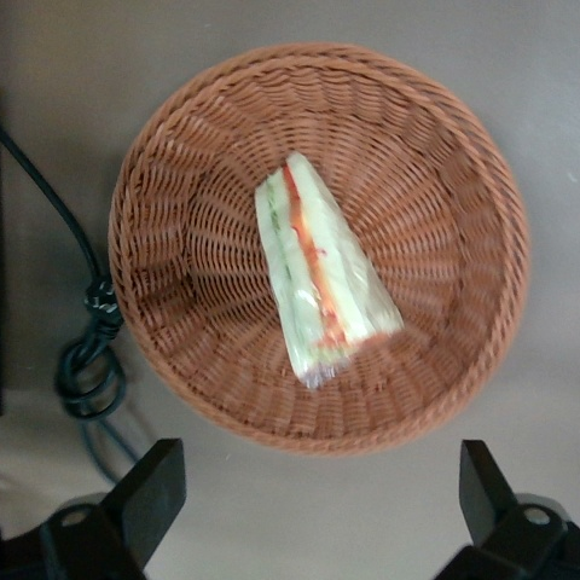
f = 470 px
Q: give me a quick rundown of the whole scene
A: A round brown wicker basket sits on a plain grey surface with a sandwich in clear wrap inside it. A dark cable with a bundled loop runs down the left side. Two black gripper fingers show at the bottom corners.
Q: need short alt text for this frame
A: A wrapped sandwich lies in a round woven basket, seen from above between two black gripper fingers.
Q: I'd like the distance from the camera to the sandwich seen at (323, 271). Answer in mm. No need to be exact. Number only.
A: 279
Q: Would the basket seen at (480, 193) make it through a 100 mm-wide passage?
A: no
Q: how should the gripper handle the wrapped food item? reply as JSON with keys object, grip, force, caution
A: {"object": "wrapped sandwich", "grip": "close across the narrow sides near the middle", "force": "light", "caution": "looks soft, so avoid squashing it or tearing the clear wrap"}
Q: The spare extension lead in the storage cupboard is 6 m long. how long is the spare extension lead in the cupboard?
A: 6 m
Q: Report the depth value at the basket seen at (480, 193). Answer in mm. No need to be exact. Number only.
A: 314
